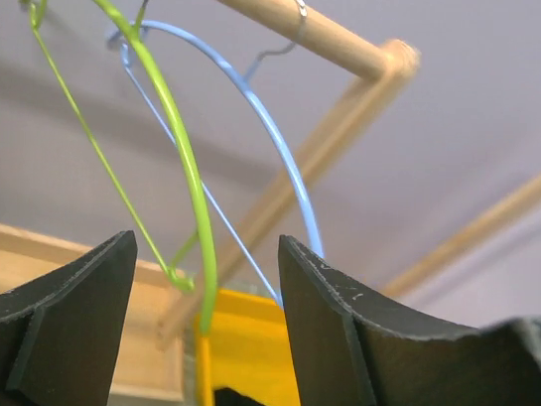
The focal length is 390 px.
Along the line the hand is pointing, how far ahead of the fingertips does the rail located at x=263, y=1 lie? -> 213 mm
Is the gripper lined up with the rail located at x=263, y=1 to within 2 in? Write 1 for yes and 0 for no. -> 1
